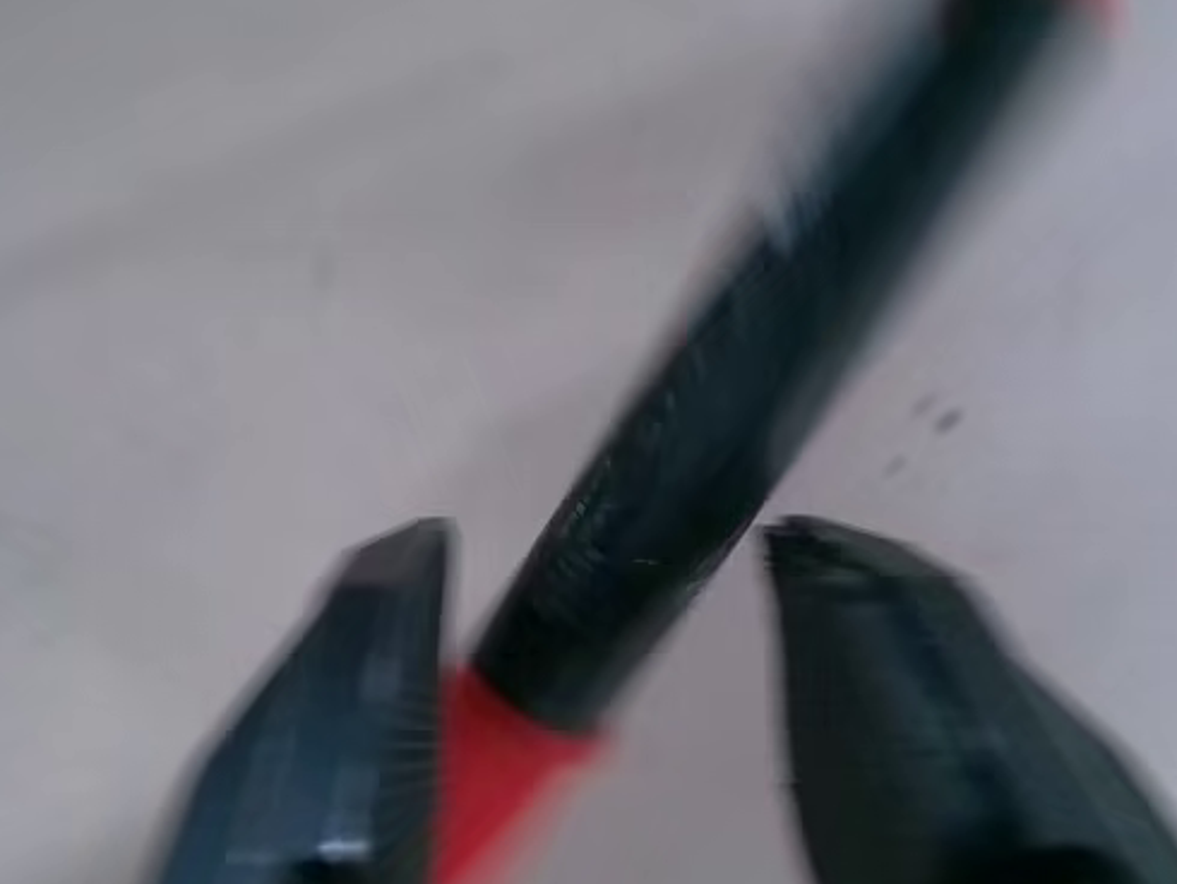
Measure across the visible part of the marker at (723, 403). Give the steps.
Physical size ~ 1.7 cm
Opposite edges: (662, 362), (798, 453)
Size in the image = sqrt((798 - 662)**2 + (453 - 362)**2) = 164 px
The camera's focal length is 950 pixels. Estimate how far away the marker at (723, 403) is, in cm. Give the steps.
Distance = focal length * physical size / size in the image = 950 * 1.7 / 164 = 9.8 cm
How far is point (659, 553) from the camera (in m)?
0.096
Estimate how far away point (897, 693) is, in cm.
6.7
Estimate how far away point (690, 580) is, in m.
0.098
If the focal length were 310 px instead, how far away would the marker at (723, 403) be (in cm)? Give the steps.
Distance = focal length * physical size / size in the image = 310 * 1.7 / 164 = 3.2 cm
